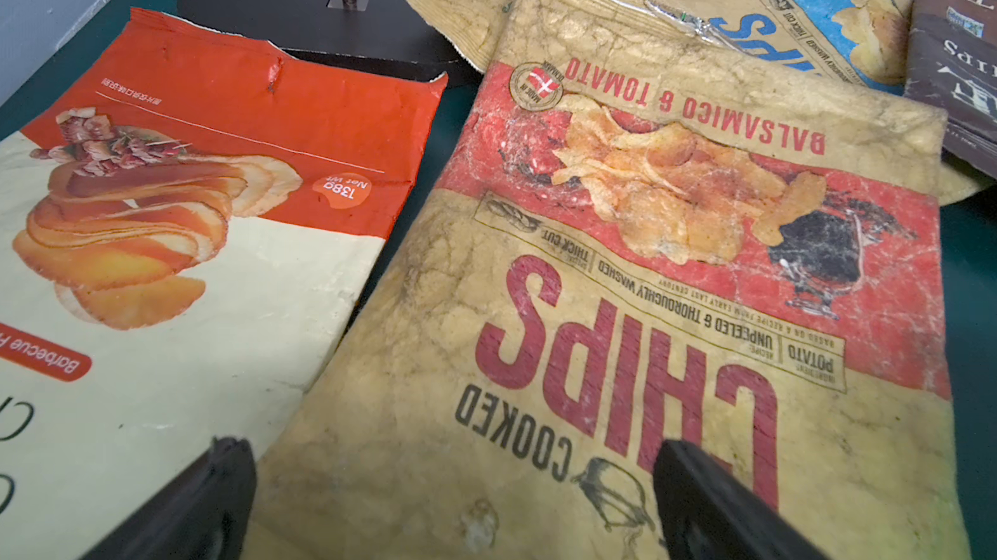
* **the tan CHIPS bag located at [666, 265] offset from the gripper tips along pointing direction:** 8.9cm
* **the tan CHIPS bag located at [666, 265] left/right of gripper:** right
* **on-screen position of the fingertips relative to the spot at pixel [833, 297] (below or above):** below
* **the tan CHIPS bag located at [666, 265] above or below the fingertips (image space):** above
